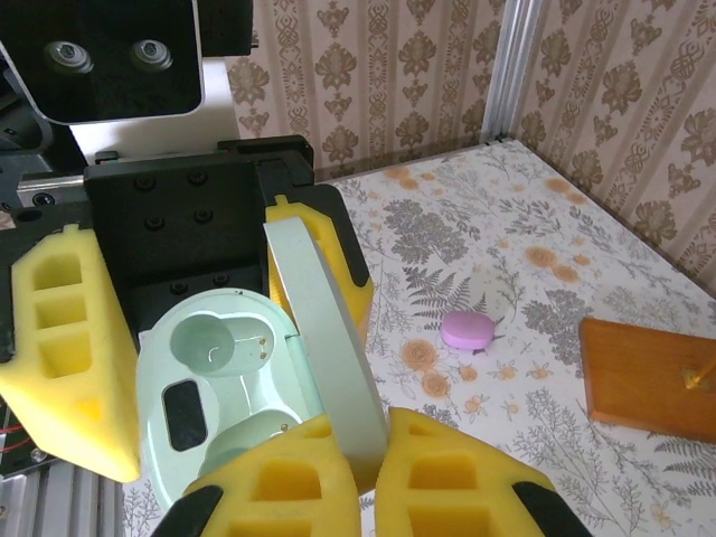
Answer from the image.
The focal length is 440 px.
### How far does the small purple case @ column 468, row 330 sit from the gripper fingertips? Reply in plain English.
That's about 16.3 inches.

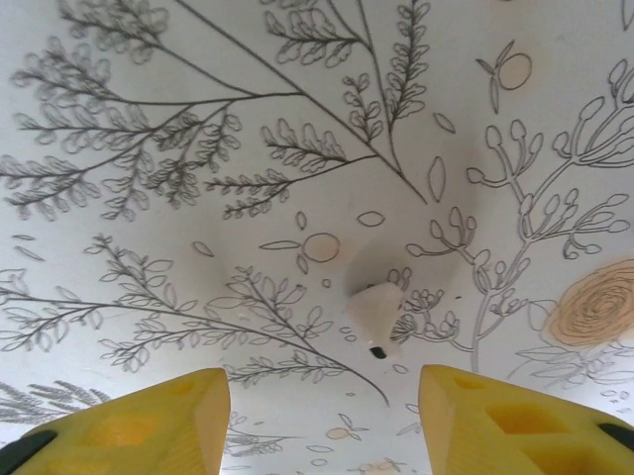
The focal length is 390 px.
### How far does the whitish earbud @ column 372, row 311 sit from the gripper fingertips? Reply in plain English.
That's about 0.9 inches.

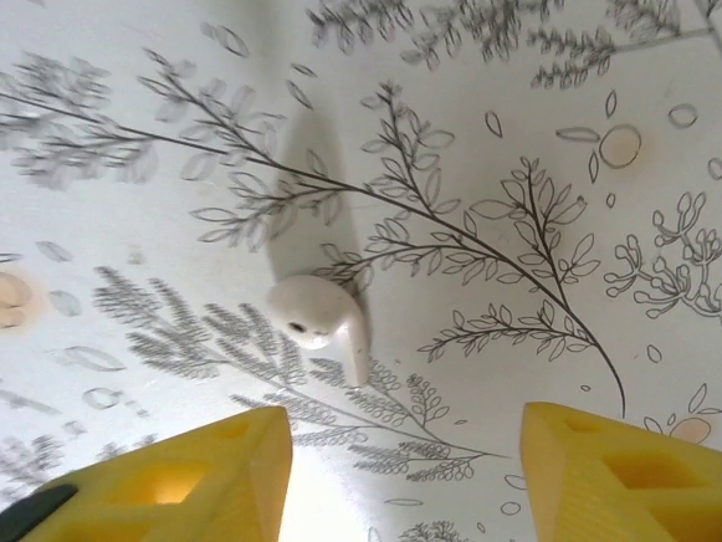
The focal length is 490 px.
### How far does the whitish earbud @ column 311, row 308 sit from the gripper fingertips? Reply in plain English.
That's about 1.2 inches.

